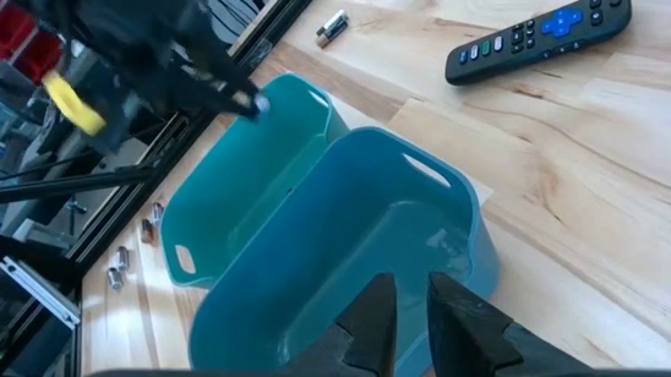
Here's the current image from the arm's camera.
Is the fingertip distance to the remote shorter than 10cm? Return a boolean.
False

